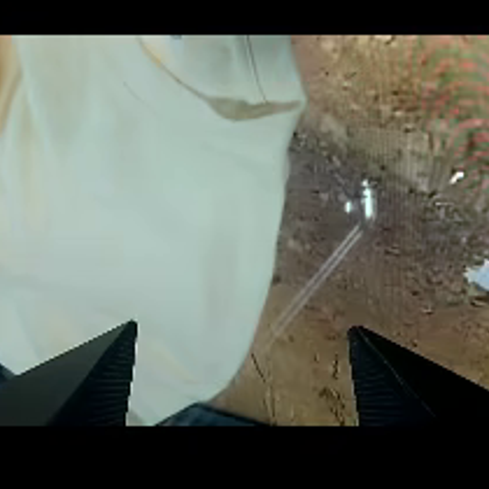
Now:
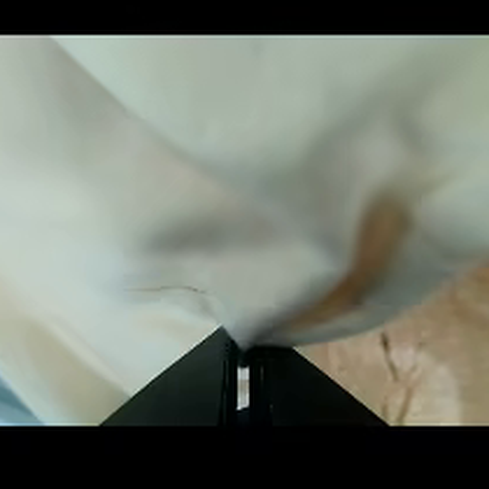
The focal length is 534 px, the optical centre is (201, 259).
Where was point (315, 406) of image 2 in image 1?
on the gripper
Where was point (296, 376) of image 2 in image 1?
on the gripper
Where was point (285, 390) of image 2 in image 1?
on the gripper
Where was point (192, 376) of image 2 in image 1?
on the gripper
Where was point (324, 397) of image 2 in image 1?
on the gripper
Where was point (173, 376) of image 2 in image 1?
on the gripper
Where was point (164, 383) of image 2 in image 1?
on the gripper
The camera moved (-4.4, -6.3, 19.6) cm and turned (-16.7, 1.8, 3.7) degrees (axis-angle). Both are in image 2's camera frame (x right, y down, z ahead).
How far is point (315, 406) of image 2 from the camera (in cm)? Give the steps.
Match in image 1: it moves with the camera, so can't triangulate
Depth: about 10.6 cm
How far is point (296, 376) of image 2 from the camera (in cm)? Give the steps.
Match in image 1: it moves with the camera, so can't triangulate
Depth: about 12.2 cm
